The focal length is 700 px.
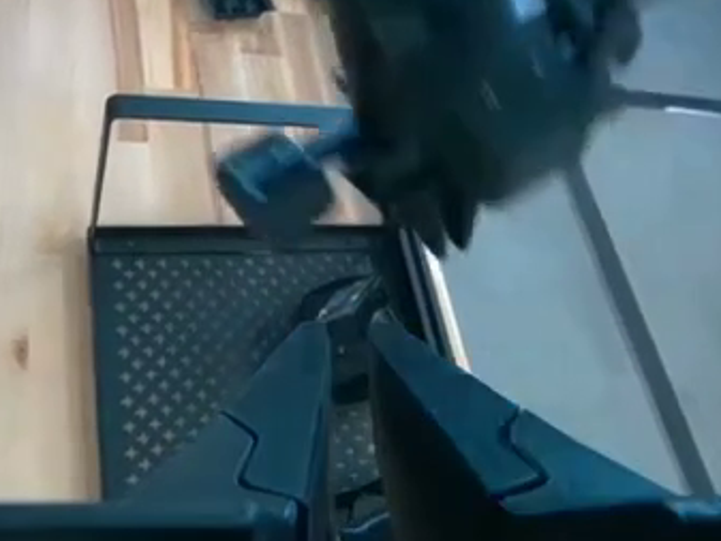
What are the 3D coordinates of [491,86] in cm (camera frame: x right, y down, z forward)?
(4.2, -6.0, 23.0)

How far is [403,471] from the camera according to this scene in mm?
91

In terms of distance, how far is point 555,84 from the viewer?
224 millimetres

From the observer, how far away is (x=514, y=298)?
5.605ft

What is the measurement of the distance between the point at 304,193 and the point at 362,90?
0.148 ft

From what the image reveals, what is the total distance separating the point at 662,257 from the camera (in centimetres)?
199.7

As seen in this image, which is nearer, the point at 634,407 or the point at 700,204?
the point at 634,407

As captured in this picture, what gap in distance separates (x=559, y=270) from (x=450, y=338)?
135.3 centimetres

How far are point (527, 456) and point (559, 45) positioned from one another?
0.178 meters

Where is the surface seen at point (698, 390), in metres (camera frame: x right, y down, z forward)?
(0.835, 0.296, 1.817)

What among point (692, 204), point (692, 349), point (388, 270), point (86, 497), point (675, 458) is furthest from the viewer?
point (692, 204)

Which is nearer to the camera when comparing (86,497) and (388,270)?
(86,497)

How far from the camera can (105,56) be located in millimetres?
543

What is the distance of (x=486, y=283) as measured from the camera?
1.694m

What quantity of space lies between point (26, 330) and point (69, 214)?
0.294ft

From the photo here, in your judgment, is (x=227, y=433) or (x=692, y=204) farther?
(x=692, y=204)

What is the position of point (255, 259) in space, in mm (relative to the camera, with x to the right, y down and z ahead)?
(-78, -8, 511)

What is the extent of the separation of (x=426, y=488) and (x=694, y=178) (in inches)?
94.10

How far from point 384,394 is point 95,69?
20.38 inches

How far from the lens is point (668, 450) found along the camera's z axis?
168.5cm

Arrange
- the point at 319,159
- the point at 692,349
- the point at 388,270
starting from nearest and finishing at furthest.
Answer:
1. the point at 319,159
2. the point at 388,270
3. the point at 692,349

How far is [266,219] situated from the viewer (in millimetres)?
253

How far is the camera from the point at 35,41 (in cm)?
52.3
